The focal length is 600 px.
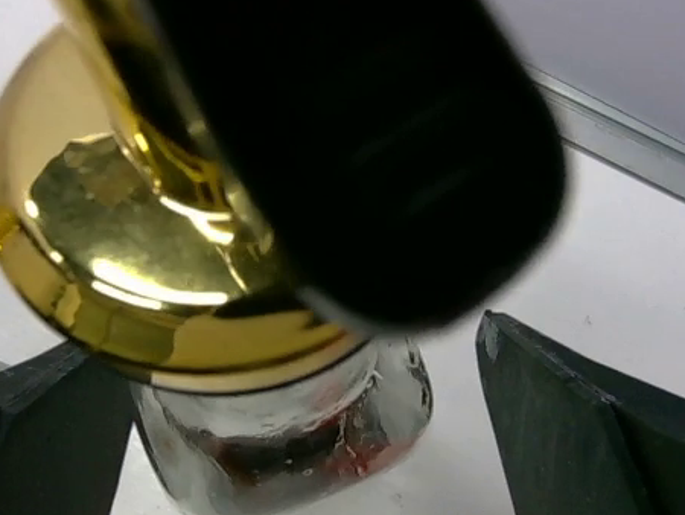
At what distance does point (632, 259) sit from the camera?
1.051 ft

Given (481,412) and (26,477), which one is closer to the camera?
(26,477)

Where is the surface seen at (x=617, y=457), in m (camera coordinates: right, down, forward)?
(0.036, 0.027, 0.082)

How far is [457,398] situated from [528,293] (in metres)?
0.066

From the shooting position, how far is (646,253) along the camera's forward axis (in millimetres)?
322

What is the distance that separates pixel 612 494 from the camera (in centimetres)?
8.3

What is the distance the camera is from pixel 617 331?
306 mm

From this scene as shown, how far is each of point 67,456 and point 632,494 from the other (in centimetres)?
8.8

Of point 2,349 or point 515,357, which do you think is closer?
point 515,357

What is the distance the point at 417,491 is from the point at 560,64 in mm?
246

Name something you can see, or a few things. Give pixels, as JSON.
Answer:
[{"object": "tall spouted bottle", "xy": [268, 463]}]

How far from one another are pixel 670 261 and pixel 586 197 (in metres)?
0.053

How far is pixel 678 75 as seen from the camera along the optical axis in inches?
12.41

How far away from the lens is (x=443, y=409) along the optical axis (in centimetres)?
28.8

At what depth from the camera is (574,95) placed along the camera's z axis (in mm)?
354

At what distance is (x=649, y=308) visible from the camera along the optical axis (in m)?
0.311

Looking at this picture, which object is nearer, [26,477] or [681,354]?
[26,477]

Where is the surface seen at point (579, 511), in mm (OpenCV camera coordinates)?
(36, 39, 94)
